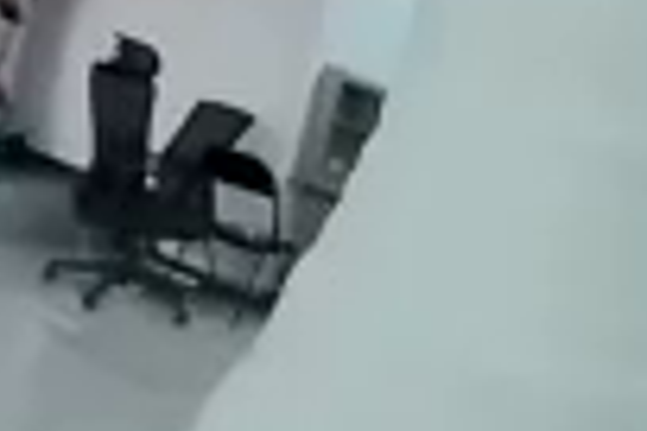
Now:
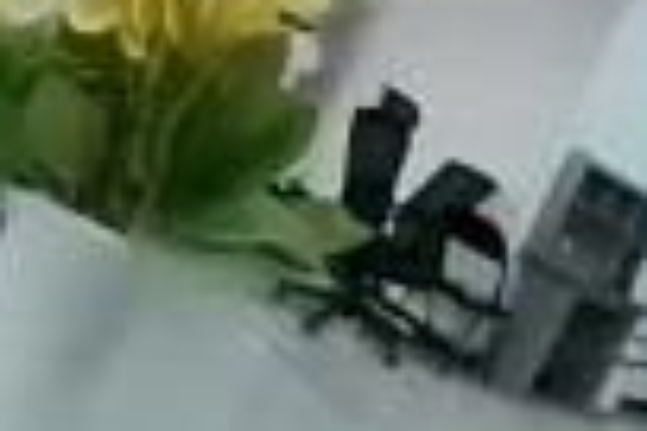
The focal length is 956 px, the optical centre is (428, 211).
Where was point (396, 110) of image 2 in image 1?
[134, 59]
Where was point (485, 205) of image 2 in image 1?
[244, 141]
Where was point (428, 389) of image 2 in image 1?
[223, 340]
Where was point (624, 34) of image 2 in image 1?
out of view
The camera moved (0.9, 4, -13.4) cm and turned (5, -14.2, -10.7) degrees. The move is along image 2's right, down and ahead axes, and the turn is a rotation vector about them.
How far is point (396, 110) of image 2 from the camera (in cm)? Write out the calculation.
In image 1: (134, 59)
Lens distortion: too large to triangulate
Depth by eye ≈ 438.6 cm
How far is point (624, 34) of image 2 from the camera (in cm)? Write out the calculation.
In image 1: out of view, so can't triangulate
Depth by eye ≈ 465.4 cm
